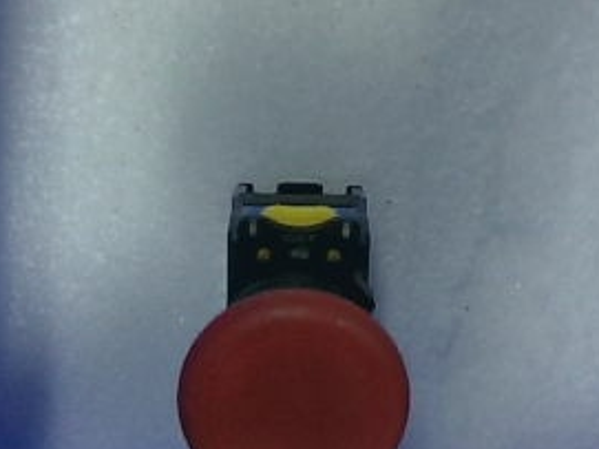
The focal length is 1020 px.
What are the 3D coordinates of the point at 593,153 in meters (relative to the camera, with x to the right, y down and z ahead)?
(0.068, -0.016, 0.235)

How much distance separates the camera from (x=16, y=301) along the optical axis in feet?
0.796

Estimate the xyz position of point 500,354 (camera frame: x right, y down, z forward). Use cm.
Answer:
(4.9, 3.1, 25.1)

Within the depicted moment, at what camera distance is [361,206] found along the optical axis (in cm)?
22.1

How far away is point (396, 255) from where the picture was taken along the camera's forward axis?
0.793 feet

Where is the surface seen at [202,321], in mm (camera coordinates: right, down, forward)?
(-23, 23, 246)

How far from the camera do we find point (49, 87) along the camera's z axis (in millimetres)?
227

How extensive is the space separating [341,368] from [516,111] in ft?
0.301

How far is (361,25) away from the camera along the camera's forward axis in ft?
0.735

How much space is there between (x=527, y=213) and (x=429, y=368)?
45 mm

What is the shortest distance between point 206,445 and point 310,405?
1.8cm

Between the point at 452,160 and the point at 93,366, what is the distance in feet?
0.320

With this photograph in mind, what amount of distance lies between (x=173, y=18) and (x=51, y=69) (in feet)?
0.096

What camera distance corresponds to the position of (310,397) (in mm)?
167

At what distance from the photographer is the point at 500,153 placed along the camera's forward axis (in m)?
0.234

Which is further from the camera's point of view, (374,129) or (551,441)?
(551,441)

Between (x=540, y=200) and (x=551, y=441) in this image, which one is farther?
(x=551, y=441)

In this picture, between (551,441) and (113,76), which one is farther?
(551,441)

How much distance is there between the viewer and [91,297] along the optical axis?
0.243 m

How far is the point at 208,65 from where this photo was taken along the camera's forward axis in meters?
0.226

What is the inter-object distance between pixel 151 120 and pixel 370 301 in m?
0.073
